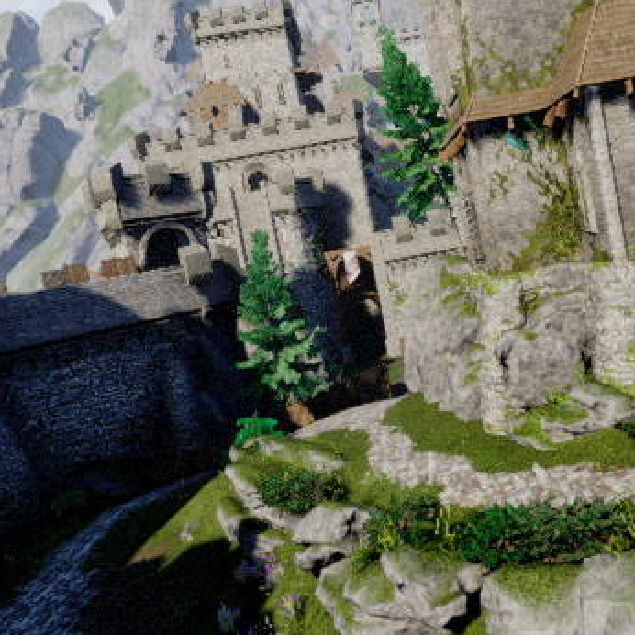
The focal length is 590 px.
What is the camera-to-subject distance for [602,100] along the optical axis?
1651 centimetres

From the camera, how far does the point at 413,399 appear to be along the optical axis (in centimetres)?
2679

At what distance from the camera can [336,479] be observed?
2070cm

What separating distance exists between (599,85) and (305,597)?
17142 millimetres

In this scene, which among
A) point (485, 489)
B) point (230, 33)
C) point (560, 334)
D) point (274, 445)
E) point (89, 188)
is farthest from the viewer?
point (230, 33)

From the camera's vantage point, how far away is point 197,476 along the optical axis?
3113 cm

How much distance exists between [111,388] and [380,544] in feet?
71.4

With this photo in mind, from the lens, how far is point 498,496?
1569cm

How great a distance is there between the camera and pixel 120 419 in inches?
1344

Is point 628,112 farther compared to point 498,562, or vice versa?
point 628,112

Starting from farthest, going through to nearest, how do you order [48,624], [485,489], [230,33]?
[230,33] > [48,624] > [485,489]

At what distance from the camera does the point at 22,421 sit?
32.4m

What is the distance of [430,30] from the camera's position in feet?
77.7

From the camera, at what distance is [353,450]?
73.2 feet

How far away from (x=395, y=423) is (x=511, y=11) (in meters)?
16.3

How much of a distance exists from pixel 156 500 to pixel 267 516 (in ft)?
33.6

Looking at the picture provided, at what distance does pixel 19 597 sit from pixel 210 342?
1500 cm

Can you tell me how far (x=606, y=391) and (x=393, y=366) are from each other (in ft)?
102

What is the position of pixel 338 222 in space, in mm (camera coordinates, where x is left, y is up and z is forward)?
(-2214, 9170, 56126)

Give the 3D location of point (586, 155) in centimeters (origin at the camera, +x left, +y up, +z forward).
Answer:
(-878, 530, 1762)

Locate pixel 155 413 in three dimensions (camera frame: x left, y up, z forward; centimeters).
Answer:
(852, -505, 3485)

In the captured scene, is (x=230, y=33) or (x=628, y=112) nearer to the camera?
(x=628, y=112)

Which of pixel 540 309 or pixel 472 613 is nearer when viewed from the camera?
pixel 472 613
